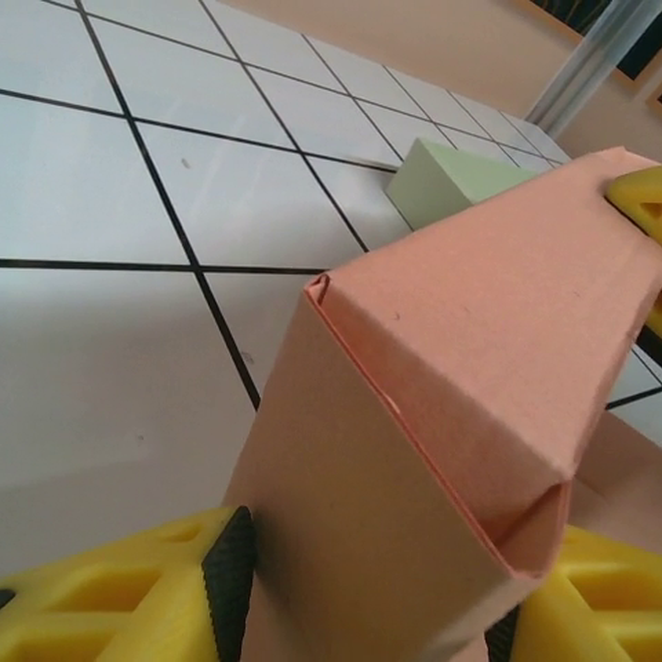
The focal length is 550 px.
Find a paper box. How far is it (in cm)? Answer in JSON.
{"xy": [443, 378], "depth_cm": 6.5}
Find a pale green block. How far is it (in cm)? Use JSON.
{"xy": [439, 179], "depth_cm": 30.2}
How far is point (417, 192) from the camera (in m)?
0.318
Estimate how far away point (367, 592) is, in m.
0.072
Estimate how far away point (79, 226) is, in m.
0.194
